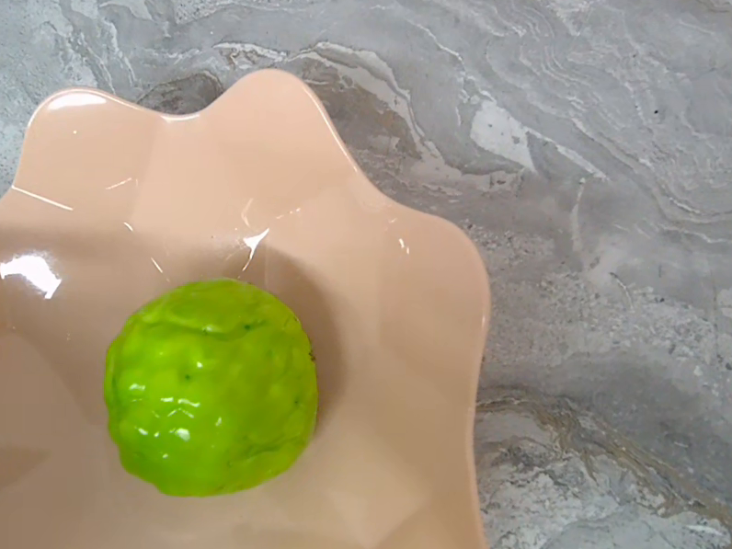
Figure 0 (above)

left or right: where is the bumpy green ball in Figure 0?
left
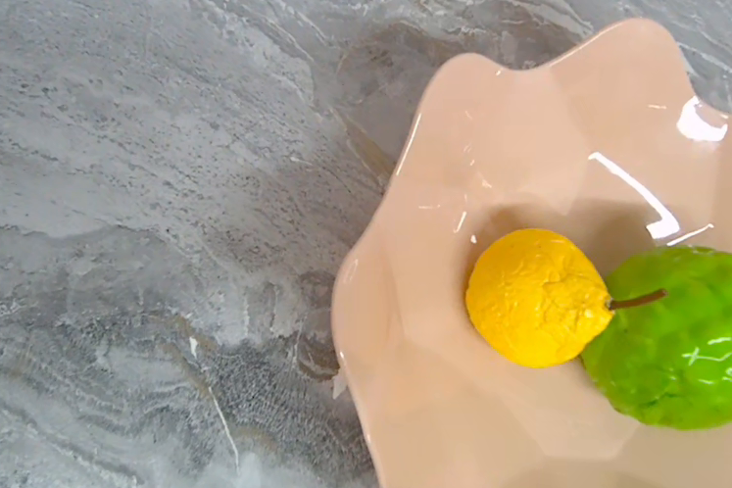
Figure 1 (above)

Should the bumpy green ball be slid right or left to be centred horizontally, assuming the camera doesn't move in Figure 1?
left
